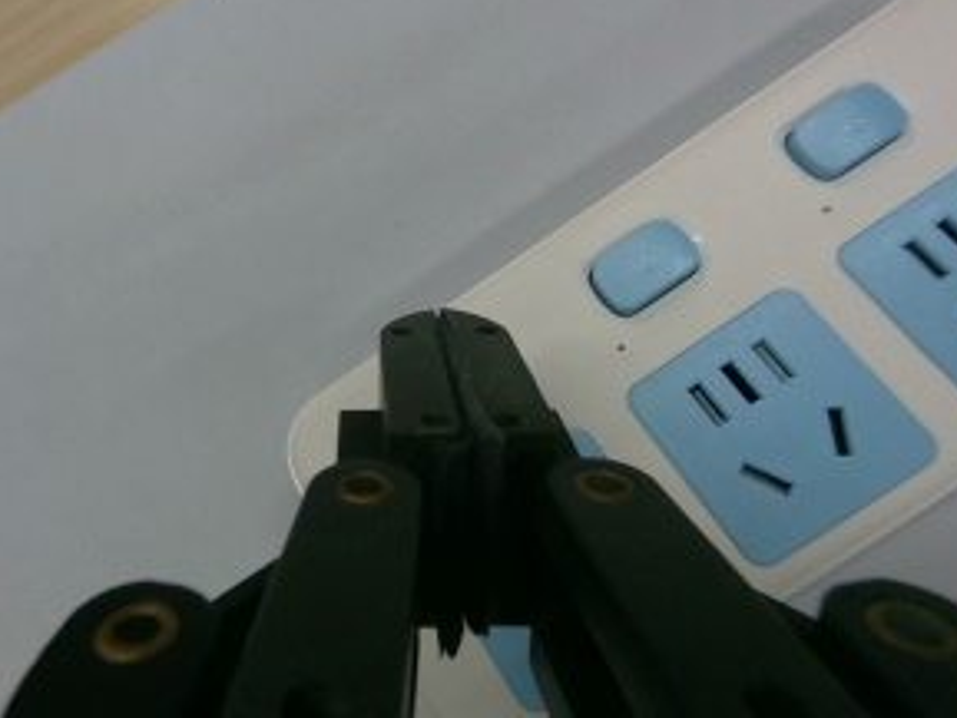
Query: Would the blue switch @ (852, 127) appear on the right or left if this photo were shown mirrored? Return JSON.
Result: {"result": "left"}
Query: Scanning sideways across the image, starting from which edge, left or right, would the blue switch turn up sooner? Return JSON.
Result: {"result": "right"}
